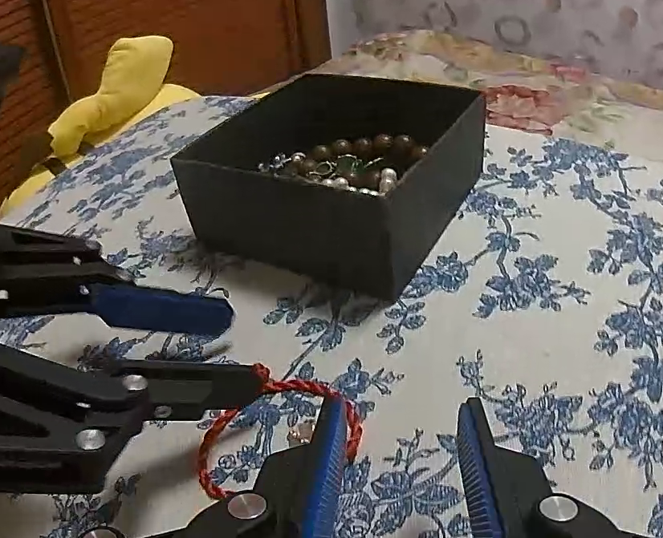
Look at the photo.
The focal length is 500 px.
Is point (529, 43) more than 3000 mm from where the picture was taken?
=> Nope
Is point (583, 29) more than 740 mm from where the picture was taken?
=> Yep
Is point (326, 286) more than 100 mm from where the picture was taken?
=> Yep
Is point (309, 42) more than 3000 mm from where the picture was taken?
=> Nope
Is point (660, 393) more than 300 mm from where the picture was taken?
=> Nope
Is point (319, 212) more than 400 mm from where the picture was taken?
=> Nope
